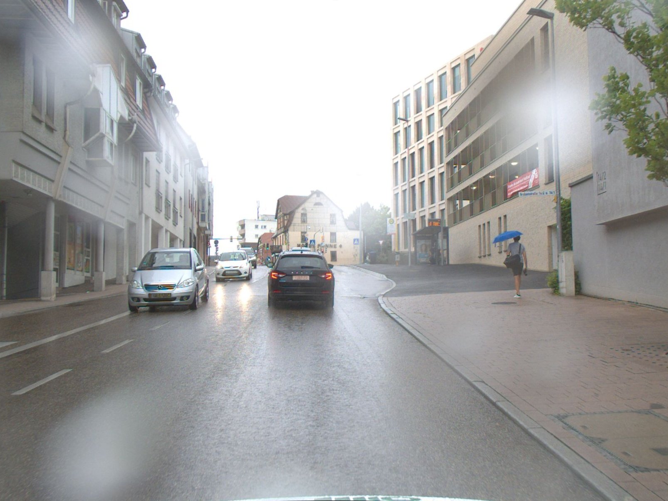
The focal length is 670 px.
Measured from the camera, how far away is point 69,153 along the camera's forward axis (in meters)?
21.4

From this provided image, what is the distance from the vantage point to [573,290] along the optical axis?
18.9 meters

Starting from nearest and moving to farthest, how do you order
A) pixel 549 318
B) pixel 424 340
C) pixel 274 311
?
1. pixel 424 340
2. pixel 549 318
3. pixel 274 311

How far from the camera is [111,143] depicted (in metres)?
24.7

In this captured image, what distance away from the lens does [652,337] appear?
1031 centimetres

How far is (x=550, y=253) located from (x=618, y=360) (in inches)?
1108

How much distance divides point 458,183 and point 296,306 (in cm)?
3690

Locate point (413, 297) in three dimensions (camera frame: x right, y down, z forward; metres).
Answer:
(2.46, 1.39, 20.93)

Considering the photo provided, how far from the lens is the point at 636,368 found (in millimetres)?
7924

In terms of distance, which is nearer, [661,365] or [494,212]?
[661,365]

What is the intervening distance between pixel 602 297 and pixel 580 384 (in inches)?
432

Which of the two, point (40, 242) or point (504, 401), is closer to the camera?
point (504, 401)

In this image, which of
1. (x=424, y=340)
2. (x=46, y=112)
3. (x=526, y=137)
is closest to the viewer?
(x=424, y=340)

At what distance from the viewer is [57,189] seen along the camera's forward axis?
69.9 feet

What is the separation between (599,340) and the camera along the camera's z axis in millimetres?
10333

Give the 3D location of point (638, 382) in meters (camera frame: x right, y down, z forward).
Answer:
(3.30, 1.36, 7.31)

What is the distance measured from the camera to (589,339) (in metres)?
10.4

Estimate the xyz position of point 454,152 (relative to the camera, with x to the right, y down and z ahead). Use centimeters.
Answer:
(972, -749, 5420)

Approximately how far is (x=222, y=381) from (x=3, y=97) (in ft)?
46.1

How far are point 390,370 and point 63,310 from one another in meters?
12.8

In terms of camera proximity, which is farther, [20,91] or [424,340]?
[20,91]

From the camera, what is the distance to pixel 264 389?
7.30 m

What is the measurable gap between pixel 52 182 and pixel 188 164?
93.3 feet
